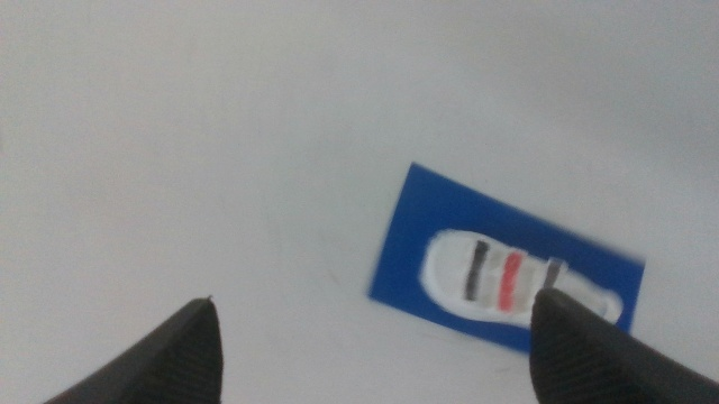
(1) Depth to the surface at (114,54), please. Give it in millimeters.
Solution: 336mm
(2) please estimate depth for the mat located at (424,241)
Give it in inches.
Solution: 13.7in
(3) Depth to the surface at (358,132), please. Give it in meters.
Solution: 0.357m
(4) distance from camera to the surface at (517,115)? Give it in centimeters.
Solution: 38.3cm
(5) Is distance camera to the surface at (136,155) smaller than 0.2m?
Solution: nope
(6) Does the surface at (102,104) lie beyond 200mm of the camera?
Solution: yep
